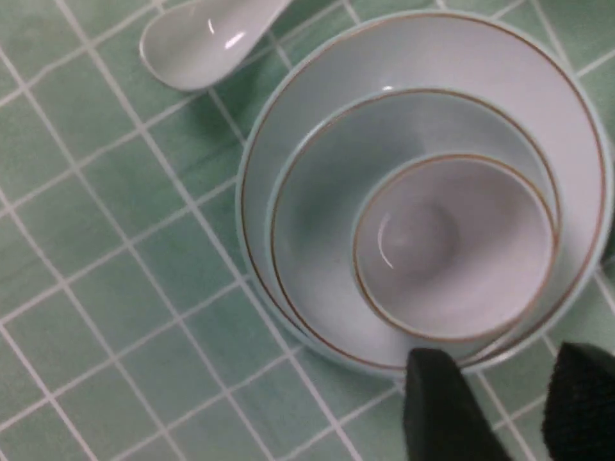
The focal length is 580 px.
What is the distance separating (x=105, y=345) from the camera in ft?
0.973

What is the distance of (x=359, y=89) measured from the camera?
0.283 m

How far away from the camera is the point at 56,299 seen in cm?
29.3

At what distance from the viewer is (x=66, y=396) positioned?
29.8 centimetres

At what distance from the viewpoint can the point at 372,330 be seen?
284mm

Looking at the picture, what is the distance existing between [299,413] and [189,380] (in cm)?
6.1

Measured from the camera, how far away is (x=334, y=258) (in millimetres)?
289

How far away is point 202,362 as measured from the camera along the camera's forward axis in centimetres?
30.0

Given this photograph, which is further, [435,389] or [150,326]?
[150,326]

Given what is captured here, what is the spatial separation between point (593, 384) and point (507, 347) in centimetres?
18.8

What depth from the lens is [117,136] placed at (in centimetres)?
28.8

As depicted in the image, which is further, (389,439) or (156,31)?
(389,439)

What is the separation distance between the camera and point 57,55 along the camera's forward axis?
283mm

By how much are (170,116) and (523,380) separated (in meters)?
0.229

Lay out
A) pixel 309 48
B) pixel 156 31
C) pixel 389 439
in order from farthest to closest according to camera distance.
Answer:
pixel 389 439, pixel 309 48, pixel 156 31

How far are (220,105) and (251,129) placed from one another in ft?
0.063

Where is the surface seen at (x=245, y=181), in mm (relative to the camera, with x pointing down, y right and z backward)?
(-23, -29, -274)

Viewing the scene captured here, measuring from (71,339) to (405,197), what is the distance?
0.185 meters

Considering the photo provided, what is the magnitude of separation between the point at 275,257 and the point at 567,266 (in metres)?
0.144

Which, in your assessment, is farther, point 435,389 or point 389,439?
point 389,439

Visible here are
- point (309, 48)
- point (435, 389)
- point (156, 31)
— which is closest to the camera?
point (435, 389)

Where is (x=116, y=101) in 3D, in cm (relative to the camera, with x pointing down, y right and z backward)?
(-6.4, -9.4, -28.7)

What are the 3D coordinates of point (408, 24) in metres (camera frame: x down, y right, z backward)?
(-0.095, 0.046, -0.272)
